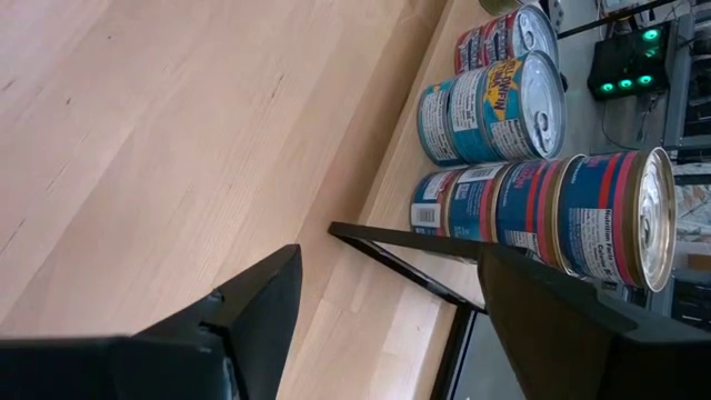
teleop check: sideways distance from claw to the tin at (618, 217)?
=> The lateral shift required before the jaws line up with the tin at (618, 217) is 13.3 centimeters to the right.
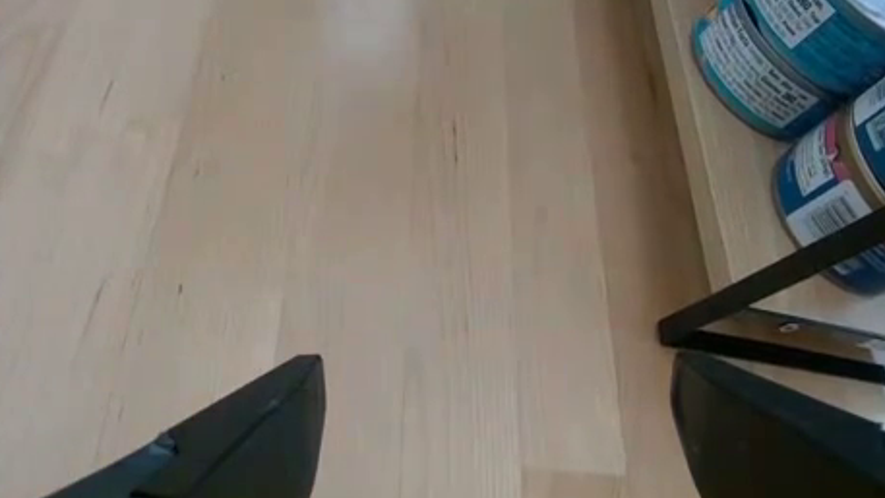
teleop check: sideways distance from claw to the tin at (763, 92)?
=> The lateral shift required before the jaws line up with the tin at (763, 92) is 13.5 centimeters to the right.
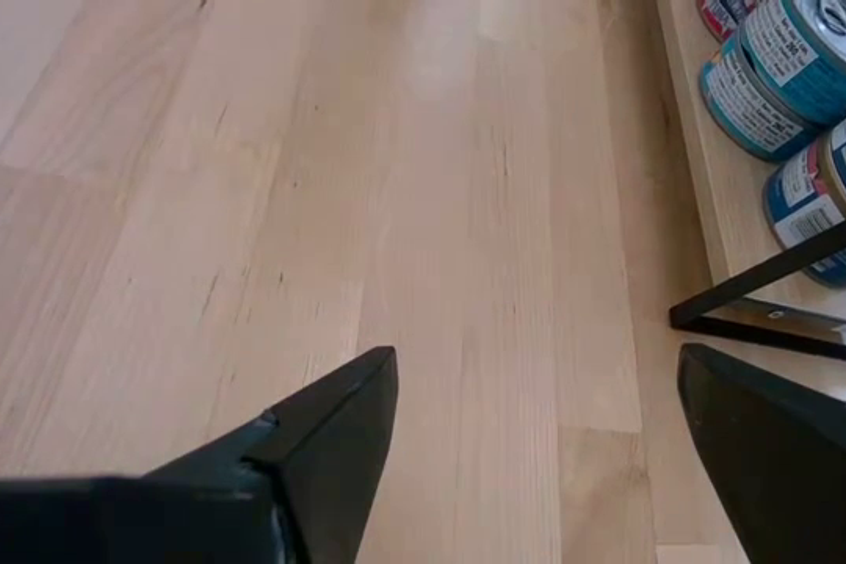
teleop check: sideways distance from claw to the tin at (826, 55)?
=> The lateral shift required before the jaws line up with the tin at (826, 55) is 15.1 centimeters to the right.
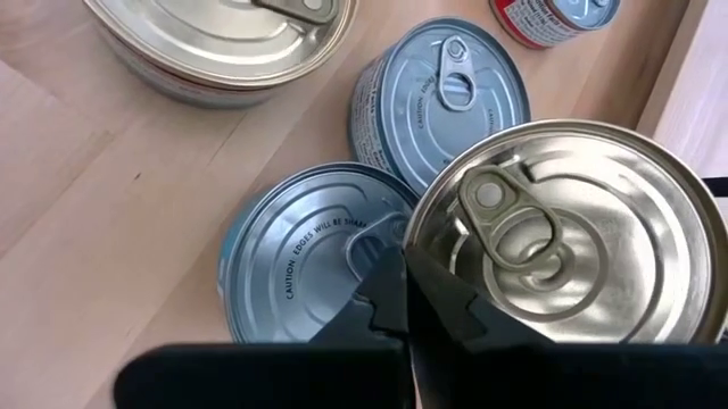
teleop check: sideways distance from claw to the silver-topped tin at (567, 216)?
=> The lateral shift required before the jaws line up with the silver-topped tin at (567, 216) is 5.8 centimeters to the right.
